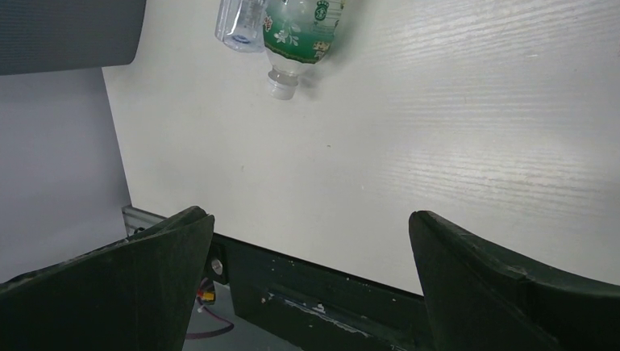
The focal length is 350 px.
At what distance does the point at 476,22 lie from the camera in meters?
0.247

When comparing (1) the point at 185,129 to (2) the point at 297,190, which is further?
(1) the point at 185,129

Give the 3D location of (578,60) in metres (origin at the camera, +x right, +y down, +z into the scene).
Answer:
(0.171, -0.073, 0.215)

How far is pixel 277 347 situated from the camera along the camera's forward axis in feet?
1.712

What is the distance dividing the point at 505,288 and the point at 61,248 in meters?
0.865

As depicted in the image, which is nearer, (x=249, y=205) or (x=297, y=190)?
(x=297, y=190)

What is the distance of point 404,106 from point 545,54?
108 mm

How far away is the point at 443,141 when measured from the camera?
0.285m

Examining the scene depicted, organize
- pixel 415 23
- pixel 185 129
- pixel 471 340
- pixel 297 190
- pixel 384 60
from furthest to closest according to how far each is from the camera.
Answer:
pixel 185 129 → pixel 297 190 → pixel 384 60 → pixel 415 23 → pixel 471 340

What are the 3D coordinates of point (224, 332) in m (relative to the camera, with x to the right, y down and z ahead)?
(-0.151, 0.277, 0.619)

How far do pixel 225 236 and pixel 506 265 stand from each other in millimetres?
504

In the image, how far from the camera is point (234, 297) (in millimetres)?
570

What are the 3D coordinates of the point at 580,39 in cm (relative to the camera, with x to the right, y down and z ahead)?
(17.0, -8.5, 21.1)

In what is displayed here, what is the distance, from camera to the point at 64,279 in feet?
0.230

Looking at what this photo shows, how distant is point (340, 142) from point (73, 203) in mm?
648

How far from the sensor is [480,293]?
85 mm

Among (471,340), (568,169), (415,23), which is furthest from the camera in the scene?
(415,23)

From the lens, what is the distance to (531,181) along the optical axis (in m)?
0.250

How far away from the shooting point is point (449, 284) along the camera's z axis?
0.106 metres

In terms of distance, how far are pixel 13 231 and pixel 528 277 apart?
2.779 feet

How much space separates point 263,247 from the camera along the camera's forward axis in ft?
1.598

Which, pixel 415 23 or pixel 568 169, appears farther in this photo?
pixel 415 23

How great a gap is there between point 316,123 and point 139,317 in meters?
0.297
